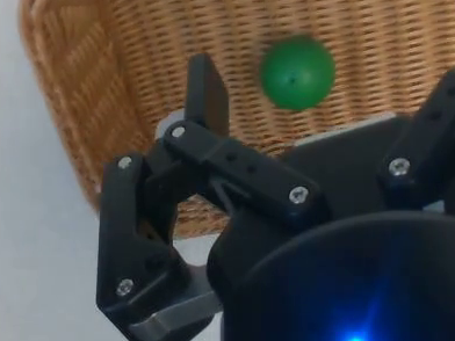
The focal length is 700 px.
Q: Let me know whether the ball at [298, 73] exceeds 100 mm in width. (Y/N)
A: N
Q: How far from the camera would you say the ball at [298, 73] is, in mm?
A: roughly 406 mm
